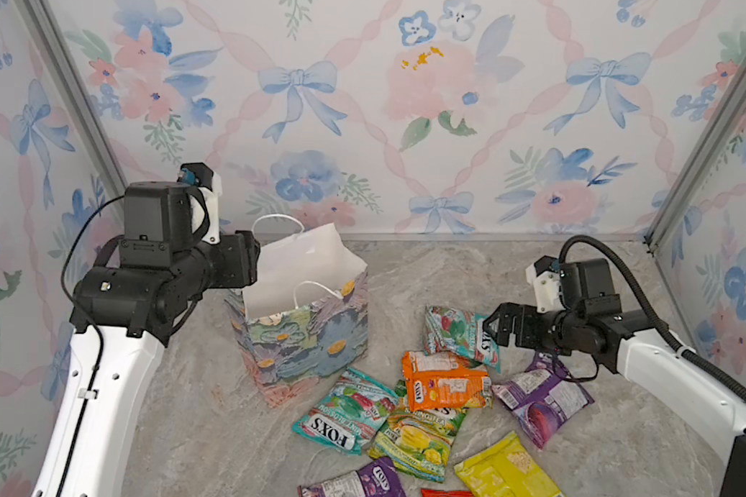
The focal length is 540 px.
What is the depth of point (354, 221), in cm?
123.8
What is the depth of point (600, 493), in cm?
87.1
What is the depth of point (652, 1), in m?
0.88
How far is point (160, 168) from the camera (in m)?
1.12
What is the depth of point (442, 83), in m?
0.99
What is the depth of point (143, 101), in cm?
100.4
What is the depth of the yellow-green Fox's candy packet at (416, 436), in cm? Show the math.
True span ≈ 12.5 cm
Edges: (380, 425), (452, 448)
Apparent span = sqrt((452 - 380)^2 + (448 - 425)^2) = 76 px
Distance = focal length * true span / apparent span = 540 * 12.5 / 76 = 88.8 cm
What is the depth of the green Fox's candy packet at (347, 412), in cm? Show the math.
True span ≈ 14.1 cm
Edges: (324, 445), (370, 378)
Apparent span = sqrt((370 - 324)^2 + (445 - 378)^2) = 81 px
Distance = focal length * true span / apparent span = 540 * 14.1 / 81 = 94.0 cm
